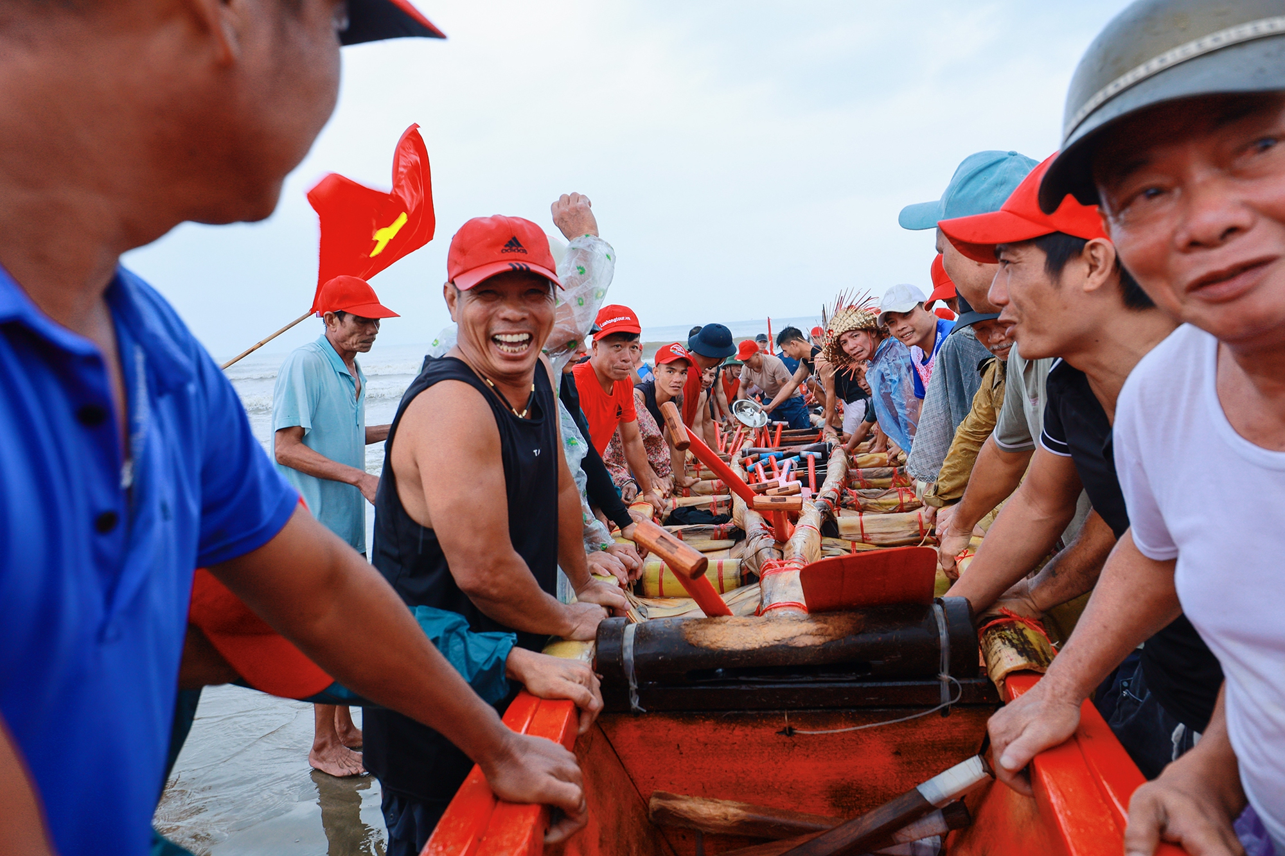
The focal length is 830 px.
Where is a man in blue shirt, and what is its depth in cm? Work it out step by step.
Location: (330, 454)
Endpoints: (330, 280), (330, 774)
Size in the image = 774 - 280 = 494 px
Real size ~ 148.4 cm
Distance from the camera = focal length * real size / size in the image = 830 * 148.4 / 494 = 249.3 cm
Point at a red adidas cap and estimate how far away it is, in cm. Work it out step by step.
Location: (1020, 220)
Endpoints: (947, 237), (1096, 206)
Size in the image = sqrt((1096 - 947)**2 + (237 - 206)**2) = 152 px
Real size ~ 24.3 cm
Distance from the camera = focal length * real size / size in the image = 830 * 24.3 / 152 = 132.7 cm
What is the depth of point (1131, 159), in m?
0.795
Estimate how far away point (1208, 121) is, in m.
0.749
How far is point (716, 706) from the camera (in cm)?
137.0
